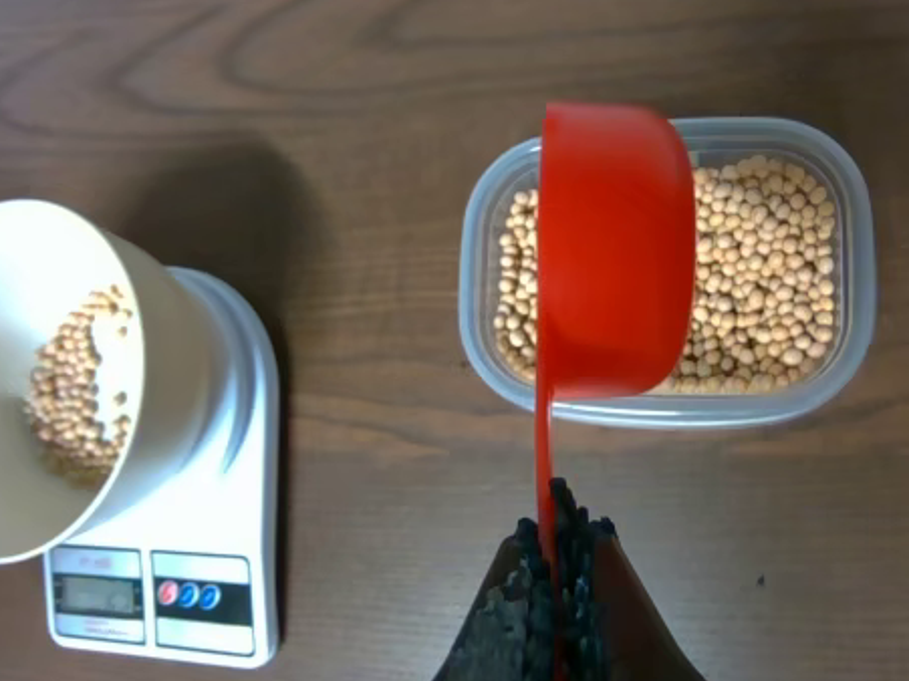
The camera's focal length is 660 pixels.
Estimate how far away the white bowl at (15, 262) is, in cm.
31.6
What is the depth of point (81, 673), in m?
0.39
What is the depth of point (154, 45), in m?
0.43
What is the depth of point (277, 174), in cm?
39.2
